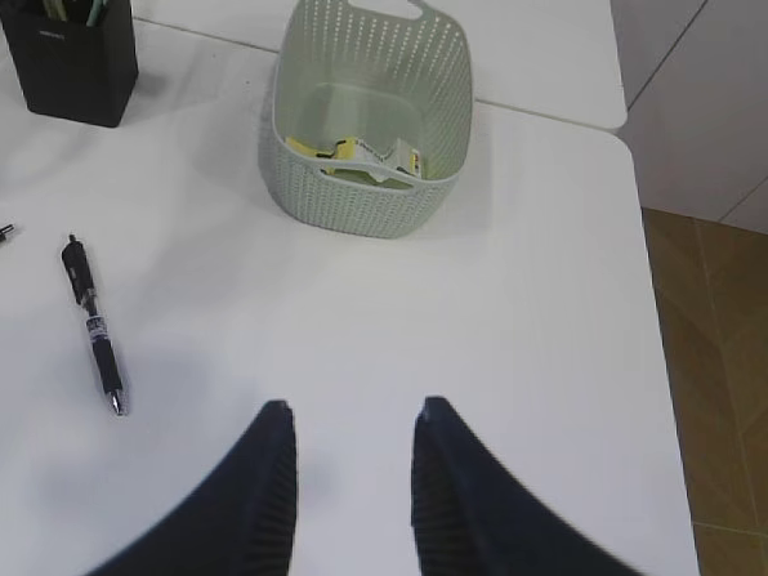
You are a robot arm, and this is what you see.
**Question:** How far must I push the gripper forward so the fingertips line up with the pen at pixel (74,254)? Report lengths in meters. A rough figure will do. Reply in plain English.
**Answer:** In the gripper's forward direction, the gap from the tips to the pen at pixel (74,254) measures 0.33 meters.

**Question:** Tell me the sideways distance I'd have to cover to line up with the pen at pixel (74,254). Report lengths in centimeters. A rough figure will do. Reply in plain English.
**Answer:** Relative to the jaws, the side-to-side position of the pen at pixel (74,254) is 19 centimeters to the left.

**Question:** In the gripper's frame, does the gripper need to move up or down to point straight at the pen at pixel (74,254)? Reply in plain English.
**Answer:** In gripper coordinates, the vertical direction toward the pen at pixel (74,254) is down.

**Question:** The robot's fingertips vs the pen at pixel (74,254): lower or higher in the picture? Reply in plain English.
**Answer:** In the picture, the robot's fingertips appear lower than the pen at pixel (74,254).

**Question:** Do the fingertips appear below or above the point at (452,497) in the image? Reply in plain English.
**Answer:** In the image, the fingertips are above the point at (452,497).

